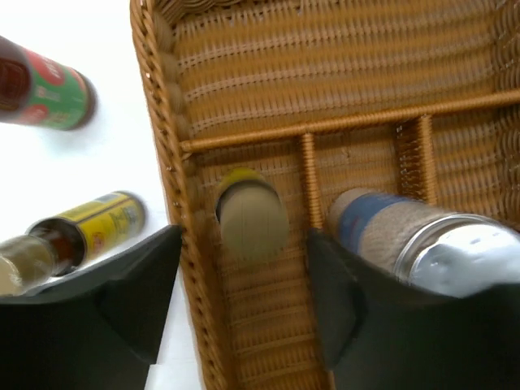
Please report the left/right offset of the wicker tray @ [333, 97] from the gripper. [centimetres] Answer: right: 7.2
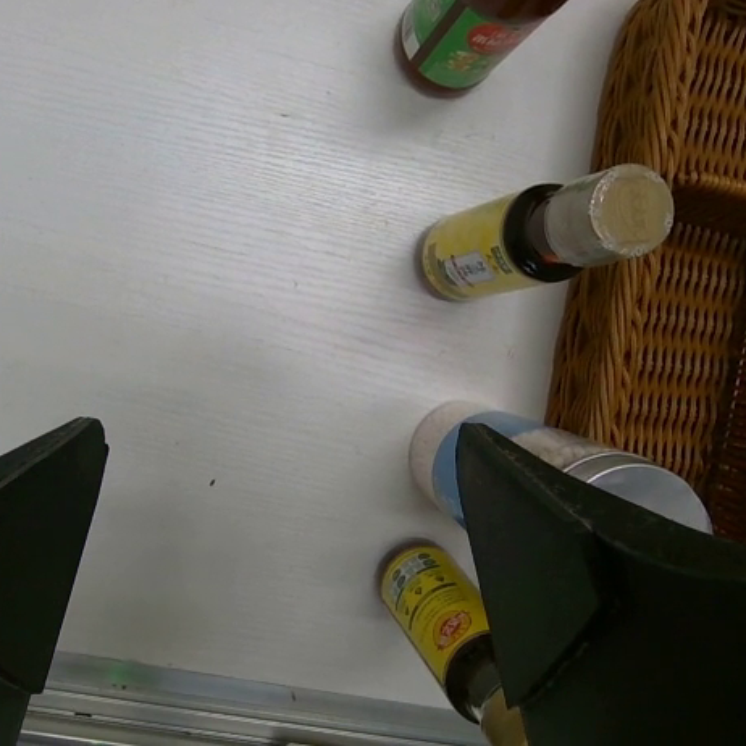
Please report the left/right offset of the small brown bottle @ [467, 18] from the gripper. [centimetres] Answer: right: 7.2
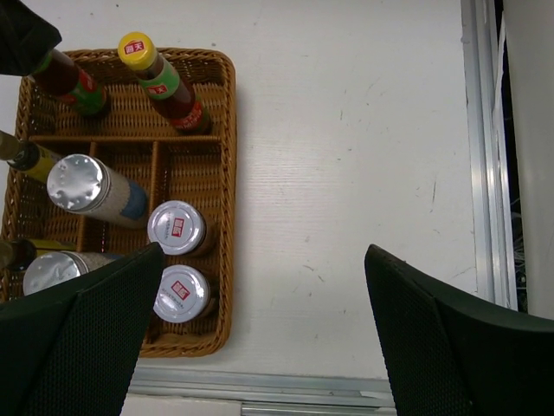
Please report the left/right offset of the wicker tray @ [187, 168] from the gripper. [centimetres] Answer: left: 12.6
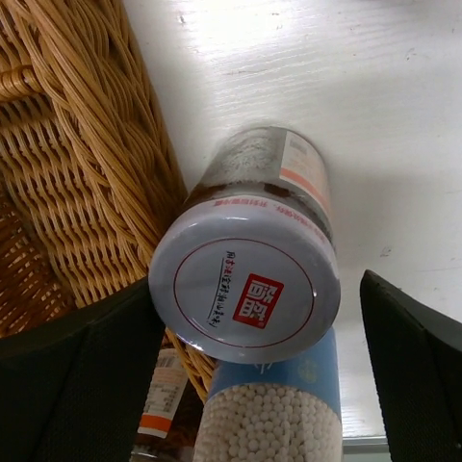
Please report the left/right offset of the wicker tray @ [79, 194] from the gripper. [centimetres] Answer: left: 10.4
